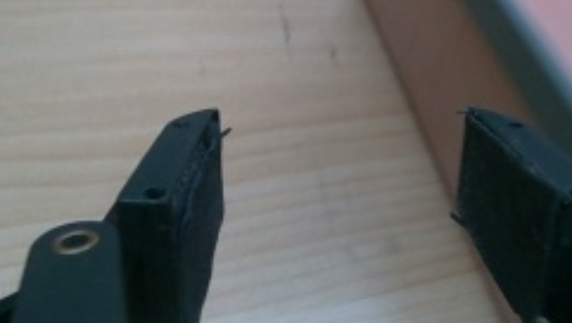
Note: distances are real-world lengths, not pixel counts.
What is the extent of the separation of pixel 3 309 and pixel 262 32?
20.5 cm

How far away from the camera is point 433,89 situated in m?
0.203

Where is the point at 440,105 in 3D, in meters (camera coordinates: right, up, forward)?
(0.060, 0.022, 0.200)

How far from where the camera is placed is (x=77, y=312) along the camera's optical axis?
5.7 centimetres

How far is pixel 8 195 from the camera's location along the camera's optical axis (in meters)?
0.190

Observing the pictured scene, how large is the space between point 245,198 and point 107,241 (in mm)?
130

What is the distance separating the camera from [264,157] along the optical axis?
209 millimetres

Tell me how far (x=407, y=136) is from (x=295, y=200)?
59 mm

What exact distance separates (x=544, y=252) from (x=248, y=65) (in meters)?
0.181

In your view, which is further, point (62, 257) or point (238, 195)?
point (238, 195)

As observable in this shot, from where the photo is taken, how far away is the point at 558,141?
12.3 cm

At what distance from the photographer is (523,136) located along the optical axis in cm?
8.7

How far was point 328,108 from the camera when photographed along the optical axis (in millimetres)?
227

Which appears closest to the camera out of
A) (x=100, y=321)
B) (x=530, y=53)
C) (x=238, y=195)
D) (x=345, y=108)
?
(x=100, y=321)

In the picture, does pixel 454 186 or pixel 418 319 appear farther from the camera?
pixel 454 186

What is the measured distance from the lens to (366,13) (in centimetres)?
26.6

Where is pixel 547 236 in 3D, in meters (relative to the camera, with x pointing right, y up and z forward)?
(0.037, -0.010, 0.074)

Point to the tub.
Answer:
(544, 13)
